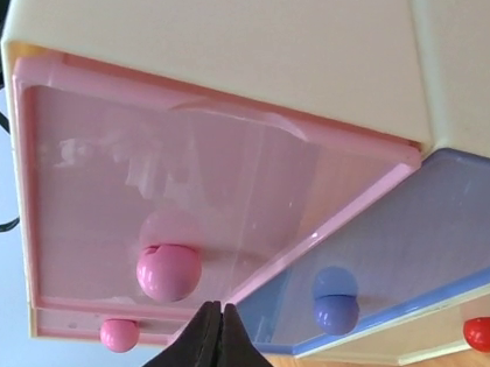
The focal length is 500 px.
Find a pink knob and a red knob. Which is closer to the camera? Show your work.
Pink knob: pixel (169, 262), depth ≈ 15.3 cm
Red knob: pixel (485, 331), depth ≈ 22.8 cm
Depths: 15.3 < 22.8
Closer to the camera: pink knob
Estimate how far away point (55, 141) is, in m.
0.101
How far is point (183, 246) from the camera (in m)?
0.155
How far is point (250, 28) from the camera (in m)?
0.094
